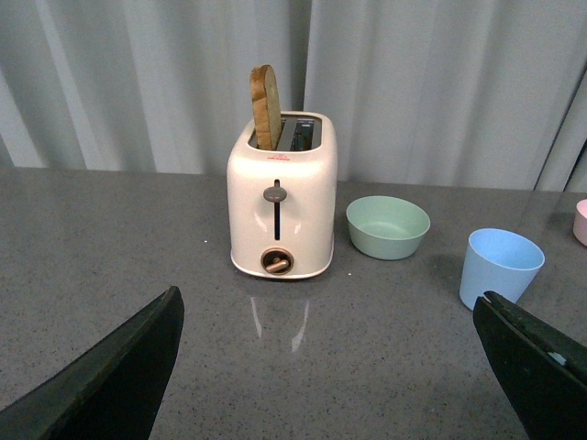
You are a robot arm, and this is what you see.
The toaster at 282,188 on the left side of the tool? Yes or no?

yes

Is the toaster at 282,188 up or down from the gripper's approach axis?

down

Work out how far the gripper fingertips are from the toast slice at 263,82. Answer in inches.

14.7 in

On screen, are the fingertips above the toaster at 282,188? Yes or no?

no

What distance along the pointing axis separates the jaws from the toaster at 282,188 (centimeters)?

27.3 cm

